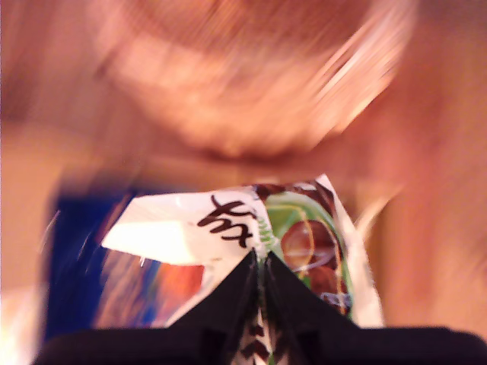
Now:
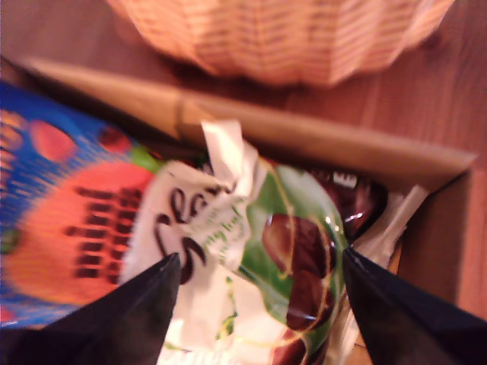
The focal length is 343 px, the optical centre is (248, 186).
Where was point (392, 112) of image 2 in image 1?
[360, 146]
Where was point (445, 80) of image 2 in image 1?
[391, 119]
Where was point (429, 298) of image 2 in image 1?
on the gripper
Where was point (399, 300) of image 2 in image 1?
on the gripper
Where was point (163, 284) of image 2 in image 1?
on the gripper
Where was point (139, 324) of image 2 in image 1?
on the gripper
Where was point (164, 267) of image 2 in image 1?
on the gripper
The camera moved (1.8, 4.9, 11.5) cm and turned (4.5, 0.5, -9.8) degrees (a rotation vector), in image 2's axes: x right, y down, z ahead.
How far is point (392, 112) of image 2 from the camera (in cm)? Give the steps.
Match in image 1: (360, 146)
Lens distortion: small
Corrected for the turn = (360, 146) rotated by (-4.5, -0.5, 9.8) degrees = (359, 192)
Disparity in y = 192 - 112 = 80 px
Pixels from centre = 192 - 186 = 6 px
Depth = (focal length × move down - pixels from centre × move ahead) / disparity = (343 × 4.9 - 6 × 11.5) / 80 = (1680.7 - 69) / 80 = 1611.7 / 80 = 20.1 cm
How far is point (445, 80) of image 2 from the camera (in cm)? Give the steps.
Match in image 1: (391, 119)
Lens distortion: small
Corrected for the turn = (391, 119) rotated by (-4.5, -0.5, 9.8) degrees = (393, 171)
Disparity in y = 171 - 80 = 91 px
Pixels from centre = 171 - 186 = -15 px
Depth = (focal length × move down - pixels from centre × move ahead) / disparity = (343 × 4.9 - (-15) × 11.5) / 91 = (1680.7 - (-172.5)) / 91 = 1853.2 / 91 = 20.4 cm
